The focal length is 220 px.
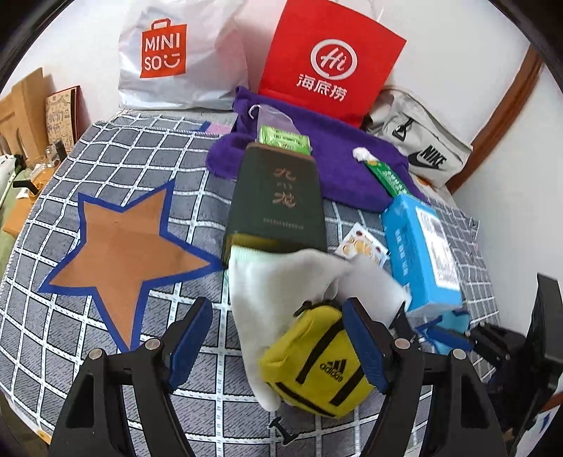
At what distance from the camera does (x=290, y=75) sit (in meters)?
0.308

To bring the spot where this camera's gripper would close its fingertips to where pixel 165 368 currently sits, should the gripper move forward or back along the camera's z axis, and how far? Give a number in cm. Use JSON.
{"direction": "back", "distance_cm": 6.8}

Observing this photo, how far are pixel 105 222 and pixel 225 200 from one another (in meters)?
0.139

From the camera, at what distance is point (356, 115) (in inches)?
14.47

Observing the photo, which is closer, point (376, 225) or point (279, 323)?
point (279, 323)

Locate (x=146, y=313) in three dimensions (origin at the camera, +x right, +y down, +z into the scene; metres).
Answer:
(-0.108, 0.057, 0.148)

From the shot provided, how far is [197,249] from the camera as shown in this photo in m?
0.193

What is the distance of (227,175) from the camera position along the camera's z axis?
246 mm

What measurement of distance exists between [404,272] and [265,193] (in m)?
0.188

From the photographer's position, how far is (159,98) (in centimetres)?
26.9

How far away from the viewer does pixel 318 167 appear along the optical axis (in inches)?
12.05

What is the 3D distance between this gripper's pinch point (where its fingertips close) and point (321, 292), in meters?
0.036

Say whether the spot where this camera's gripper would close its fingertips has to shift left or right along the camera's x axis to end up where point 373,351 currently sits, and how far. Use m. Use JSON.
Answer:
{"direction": "right", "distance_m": 0.038}

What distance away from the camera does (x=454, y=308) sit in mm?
200

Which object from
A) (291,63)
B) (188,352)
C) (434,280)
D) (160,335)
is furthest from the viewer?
(291,63)

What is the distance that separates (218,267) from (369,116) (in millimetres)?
446

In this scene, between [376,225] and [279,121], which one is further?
[279,121]

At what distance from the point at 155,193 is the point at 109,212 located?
58 mm

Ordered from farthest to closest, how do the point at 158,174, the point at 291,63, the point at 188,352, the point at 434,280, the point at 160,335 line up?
the point at 291,63, the point at 158,174, the point at 434,280, the point at 160,335, the point at 188,352

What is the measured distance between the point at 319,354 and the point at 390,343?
0.079 m

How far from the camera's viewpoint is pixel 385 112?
0.375 m

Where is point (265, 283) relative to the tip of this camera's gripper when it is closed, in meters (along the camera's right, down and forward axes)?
(-0.008, -0.008, 0.016)

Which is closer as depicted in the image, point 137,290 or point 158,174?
point 137,290

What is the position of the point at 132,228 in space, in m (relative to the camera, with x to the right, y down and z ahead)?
(-0.145, -0.015, 0.181)

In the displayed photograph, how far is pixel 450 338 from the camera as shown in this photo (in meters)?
0.154

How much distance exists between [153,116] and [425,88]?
0.651 m

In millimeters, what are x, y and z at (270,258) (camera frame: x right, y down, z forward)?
(-5, 10, 152)
